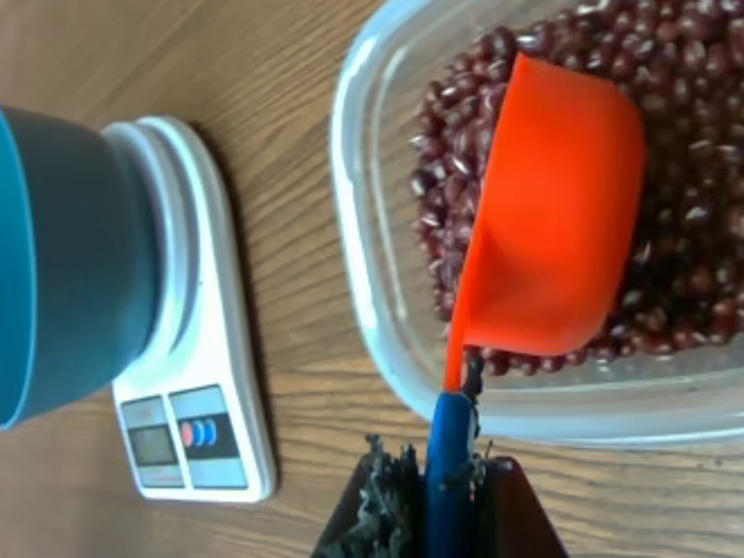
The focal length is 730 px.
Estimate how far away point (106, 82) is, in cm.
52.4
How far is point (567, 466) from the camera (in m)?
0.25
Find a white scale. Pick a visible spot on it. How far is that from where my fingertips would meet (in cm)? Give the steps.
Where the fingertips would meet: pixel (462, 495), depth ≈ 9.5 cm
White scale: pixel (187, 394), depth ≈ 39.5 cm
Forward = object depth - fingertip depth = 39.5 - 9.5 = 30.0 cm
Right of the fingertips ≈ -15.0 cm
Down from the fingertips ≈ 5.6 cm
Total distance = √(forward² + right² + down²) = √(30.0² + (-15.0)² + 5.6²) = 34.0 cm
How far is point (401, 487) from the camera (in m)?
0.08
